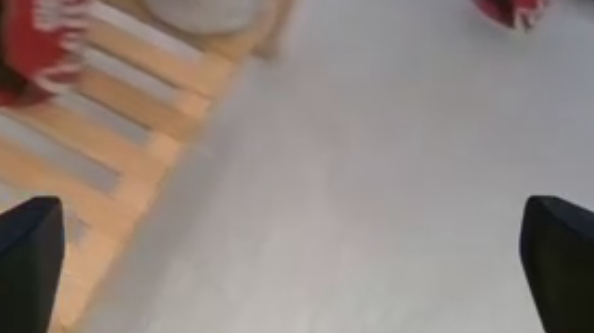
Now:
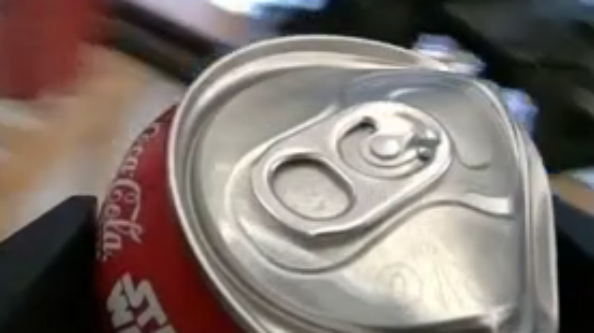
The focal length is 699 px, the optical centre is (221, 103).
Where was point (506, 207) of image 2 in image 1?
moved
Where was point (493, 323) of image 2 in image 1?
moved
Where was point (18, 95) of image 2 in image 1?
out of view
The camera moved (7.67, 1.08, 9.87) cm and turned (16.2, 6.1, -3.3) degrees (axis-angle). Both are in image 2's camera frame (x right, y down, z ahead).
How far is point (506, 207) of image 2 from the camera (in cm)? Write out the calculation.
Match in image 1: it moved, so can't triangulate
Estimated depth ~ 8.0 cm
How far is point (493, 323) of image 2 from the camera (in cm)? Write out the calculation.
Match in image 1: it moved, so can't triangulate
Estimated depth ~ 7.1 cm
